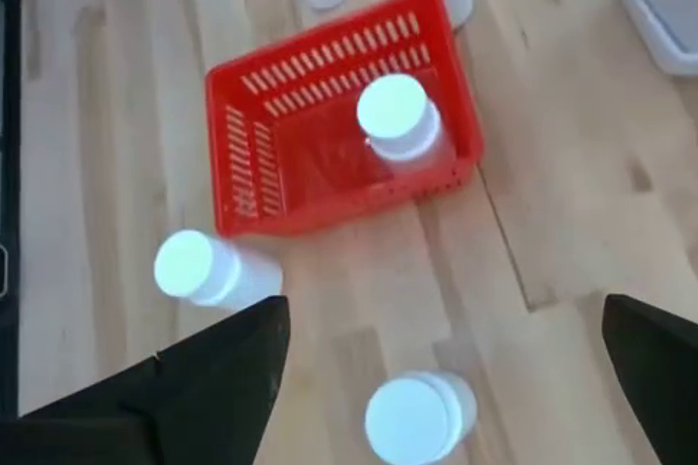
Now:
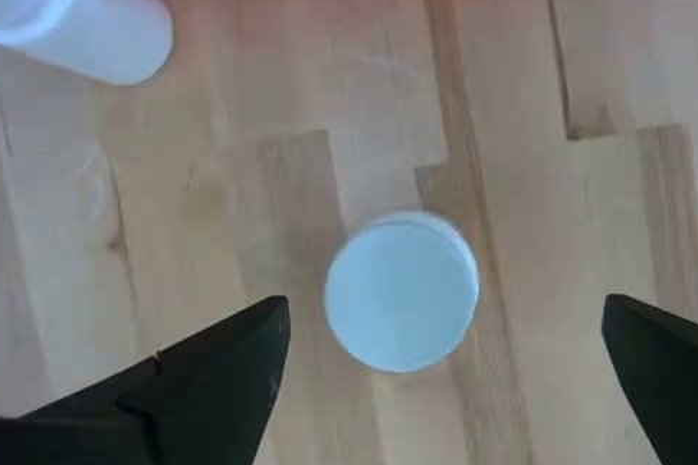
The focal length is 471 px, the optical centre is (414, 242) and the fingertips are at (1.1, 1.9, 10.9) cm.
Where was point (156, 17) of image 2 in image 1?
[274, 275]
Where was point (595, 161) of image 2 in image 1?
[549, 323]
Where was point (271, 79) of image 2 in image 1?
[338, 299]
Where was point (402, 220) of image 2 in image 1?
[407, 375]
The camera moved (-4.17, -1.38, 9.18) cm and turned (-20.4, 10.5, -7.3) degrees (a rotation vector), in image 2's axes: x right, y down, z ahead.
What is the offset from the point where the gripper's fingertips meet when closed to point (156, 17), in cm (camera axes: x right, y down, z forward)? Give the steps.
In image 1: (274, 275)
Lens distortion: small
With the camera's turn undone = (274, 275) rotated by (20.4, -10.5, 7.3) degrees = (171, 72)
Parallax in y = 72 − 17 = 55 px
Pixels from centre = 72 − 242 = -170 px
Depth = (focal length × move down − pixels from centre × move ahead) ÷ parallax = (471 × (-1.38) − (-170) × 9.18) ÷ 55 = (-649.98 − (-1560.6)) ÷ 55 = 910.62 ÷ 55 = 16.6 cm
Right of the camera ≈ -9.3 cm
Down from the camera ≈ -8.0 cm
From the fingertips = (right, down, depth) − fingertips = (-9.3, -8.0, 16.6) − (1.1, 1.9, 10.9) = (-10.4, -9.9, 5.7) cm
Would closing now pinch that exact spot? no
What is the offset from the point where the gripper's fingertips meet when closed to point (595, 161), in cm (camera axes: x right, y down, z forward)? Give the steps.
In image 1: (549, 323)
Lens distortion: small
With the camera's turn undone = (549, 323) rotated by (20.4, -10.5, 7.3) degrees = (458, 164)
Parallax in x = 458 − 595 = -137 px
Pixels from centre = 458 − 414 = 44 px
Depth = (focal length × move right − pixels from centre × move ahead) ÷ parallax = (471 × (-4.17) − 44 × 9.18) ÷ (-137) = (-1964.07 − 403.92) ÷ (-137) = -2367.99 ÷ (-137) = 17.3 cm
Right of the camera = (x − centre x) × depth ÷ focal length = (595 − 414) × 17.3 ÷ 471 = 6.6 cm
Down from the camera = (y − centre y) × depth ÷ focal length = (161 − 242) × 17.3 ÷ 471 = -3.0 cm
From the fingertips = (right, down, depth) − fingertips = (6.6, -3.0, 17.3) − (1.1, 1.9, 10.9) = (5.5, -4.9, 6.4) cm
Would closing now pinch that exact spot? no
